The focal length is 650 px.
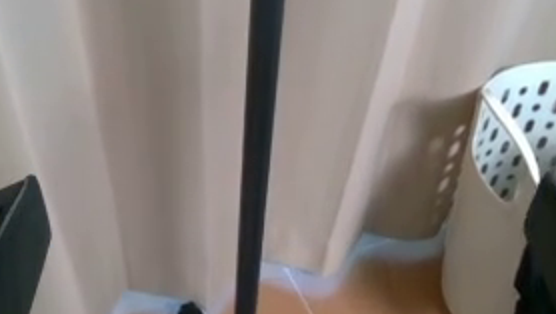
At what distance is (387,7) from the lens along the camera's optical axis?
0.738 metres

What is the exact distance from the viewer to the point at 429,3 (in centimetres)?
83.3

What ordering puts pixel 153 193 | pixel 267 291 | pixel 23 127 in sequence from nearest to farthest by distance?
pixel 23 127 → pixel 153 193 → pixel 267 291

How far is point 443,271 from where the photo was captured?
1083 millimetres

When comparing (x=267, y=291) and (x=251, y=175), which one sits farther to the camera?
(x=267, y=291)

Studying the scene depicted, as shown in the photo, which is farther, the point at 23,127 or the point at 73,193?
the point at 73,193

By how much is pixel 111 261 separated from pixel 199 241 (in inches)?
5.25

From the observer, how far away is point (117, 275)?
3.027ft

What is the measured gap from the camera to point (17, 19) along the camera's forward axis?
0.578 meters

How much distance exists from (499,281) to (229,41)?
46.3 cm

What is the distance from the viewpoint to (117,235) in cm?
88.9

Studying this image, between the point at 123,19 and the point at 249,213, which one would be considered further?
the point at 123,19

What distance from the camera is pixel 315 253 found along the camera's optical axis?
3.294ft

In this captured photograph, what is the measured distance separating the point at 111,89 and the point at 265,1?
344mm

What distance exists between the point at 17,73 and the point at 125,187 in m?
0.264

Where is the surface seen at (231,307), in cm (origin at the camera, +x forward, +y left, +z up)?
(100.2, 7.6, -23.4)

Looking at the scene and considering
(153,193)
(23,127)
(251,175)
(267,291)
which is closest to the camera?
(251,175)

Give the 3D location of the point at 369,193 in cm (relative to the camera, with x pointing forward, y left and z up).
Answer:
(103.9, -13.9, -5.8)

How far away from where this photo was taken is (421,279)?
42.44 inches

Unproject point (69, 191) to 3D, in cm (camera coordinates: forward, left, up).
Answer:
(72.5, 23.7, -3.8)

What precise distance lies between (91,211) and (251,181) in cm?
33.5

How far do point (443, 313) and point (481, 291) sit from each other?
14.9 centimetres

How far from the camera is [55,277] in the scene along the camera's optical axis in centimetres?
78.3
